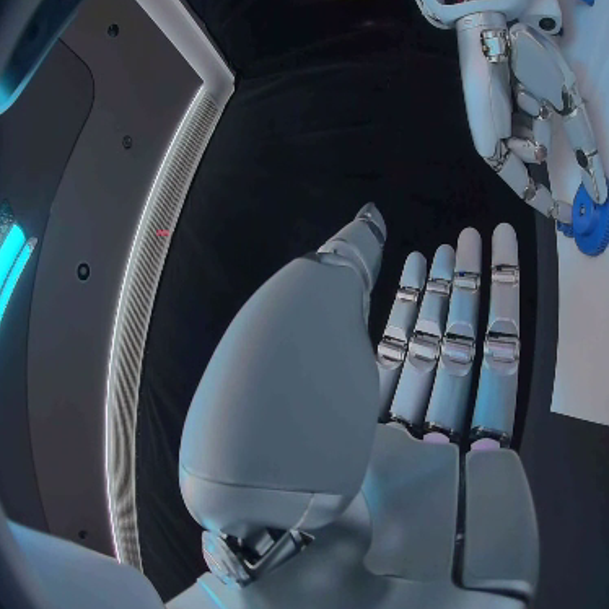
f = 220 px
Subtracting the depth of the spot at column 334, row 225 from that of the spot at column 175, row 93 gives 36.9 cm.
In the real scene, the spot at column 212, row 315 and the spot at column 175, row 93 are separated by 130.2 cm, point to point.
Between the spot at column 212, row 315 and the spot at column 324, row 230, the one closer to the camera is the spot at column 324, row 230.
